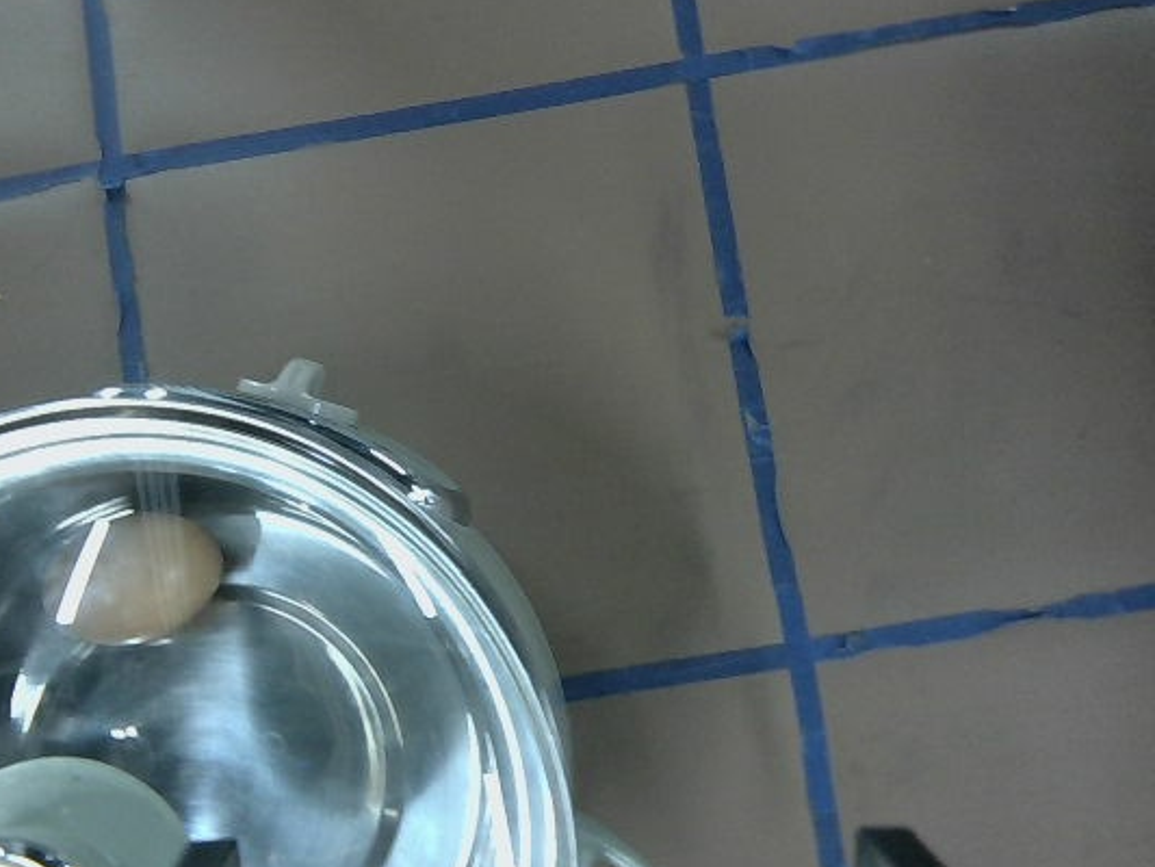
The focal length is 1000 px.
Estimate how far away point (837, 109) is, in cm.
39.9
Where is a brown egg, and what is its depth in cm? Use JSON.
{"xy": [137, 579], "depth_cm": 33.1}
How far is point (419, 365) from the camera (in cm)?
39.9
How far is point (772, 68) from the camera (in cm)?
40.2
